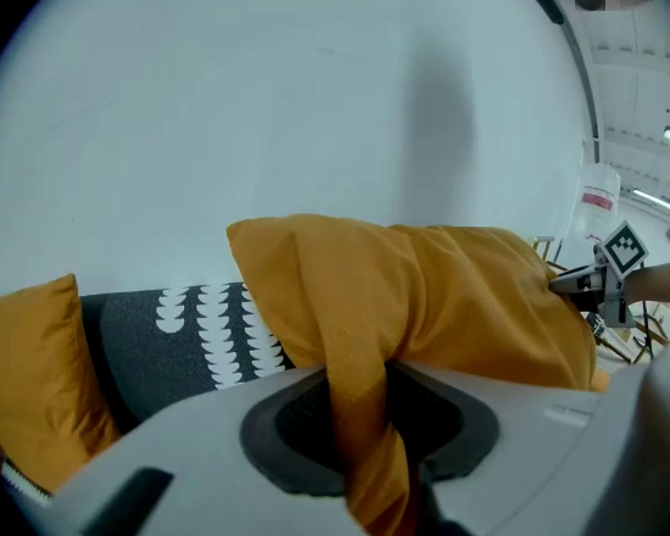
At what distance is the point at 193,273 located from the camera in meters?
0.243

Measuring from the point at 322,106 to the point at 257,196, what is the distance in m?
0.157

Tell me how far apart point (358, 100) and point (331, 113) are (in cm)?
5.1

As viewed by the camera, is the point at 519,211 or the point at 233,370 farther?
the point at 519,211

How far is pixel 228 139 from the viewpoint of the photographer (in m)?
0.197

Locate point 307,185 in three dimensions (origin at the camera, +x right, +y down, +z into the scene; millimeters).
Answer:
(-41, -118, 254)

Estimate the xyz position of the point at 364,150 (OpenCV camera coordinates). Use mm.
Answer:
(42, -185, 257)

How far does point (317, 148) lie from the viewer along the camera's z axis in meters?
0.237

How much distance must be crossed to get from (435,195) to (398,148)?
0.423ft

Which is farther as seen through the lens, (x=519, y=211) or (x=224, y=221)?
(x=519, y=211)

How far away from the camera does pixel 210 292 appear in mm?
237

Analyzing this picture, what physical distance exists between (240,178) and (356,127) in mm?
183

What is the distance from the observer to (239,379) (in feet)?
0.773

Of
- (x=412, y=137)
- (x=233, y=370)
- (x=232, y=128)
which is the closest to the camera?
(x=232, y=128)

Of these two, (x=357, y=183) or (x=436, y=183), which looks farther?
(x=436, y=183)

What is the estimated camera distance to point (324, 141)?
0.774ft

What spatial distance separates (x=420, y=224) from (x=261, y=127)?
0.325m

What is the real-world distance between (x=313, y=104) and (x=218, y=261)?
0.260 metres

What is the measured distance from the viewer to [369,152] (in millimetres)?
261

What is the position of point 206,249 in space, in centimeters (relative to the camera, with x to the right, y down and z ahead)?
(-18.4, -2.7, 24.0)

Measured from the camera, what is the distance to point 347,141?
245 mm

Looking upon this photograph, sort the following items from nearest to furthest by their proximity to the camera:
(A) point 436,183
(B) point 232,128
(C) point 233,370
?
(B) point 232,128, (C) point 233,370, (A) point 436,183

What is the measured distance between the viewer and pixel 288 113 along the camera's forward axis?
8.11 inches
